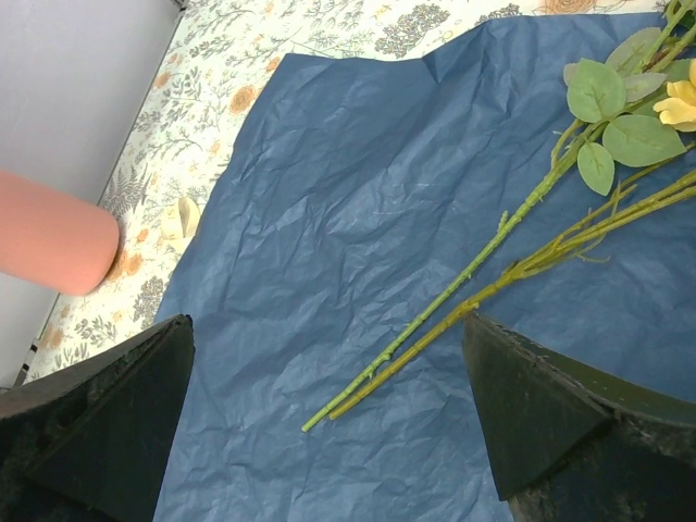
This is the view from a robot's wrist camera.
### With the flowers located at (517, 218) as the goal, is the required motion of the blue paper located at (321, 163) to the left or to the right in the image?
Right.

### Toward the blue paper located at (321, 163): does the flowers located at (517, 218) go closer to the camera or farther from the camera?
Farther.

